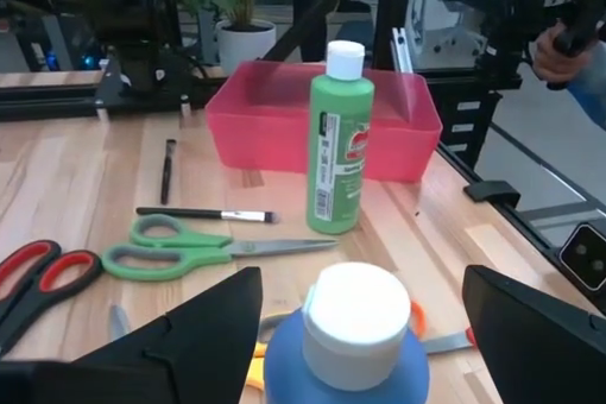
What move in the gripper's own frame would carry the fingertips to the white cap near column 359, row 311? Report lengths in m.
0.004 metres left; 0.001 metres down; 0.012 metres back

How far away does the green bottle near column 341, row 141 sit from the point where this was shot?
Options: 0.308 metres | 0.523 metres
0.308 metres

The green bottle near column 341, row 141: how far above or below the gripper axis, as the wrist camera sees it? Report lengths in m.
0.007 metres up

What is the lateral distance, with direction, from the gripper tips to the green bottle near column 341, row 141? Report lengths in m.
0.005 metres left

